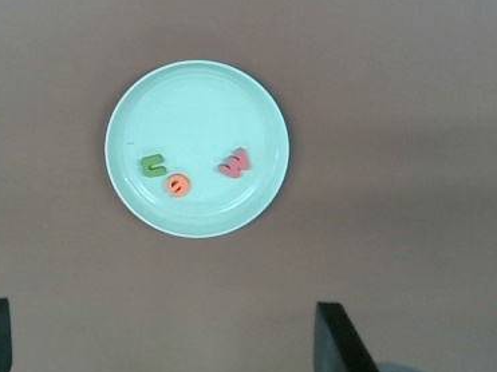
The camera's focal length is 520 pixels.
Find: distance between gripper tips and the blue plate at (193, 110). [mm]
Approximately 414 mm.
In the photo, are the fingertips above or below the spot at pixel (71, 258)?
Below.
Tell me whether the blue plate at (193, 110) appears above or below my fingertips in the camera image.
Above.
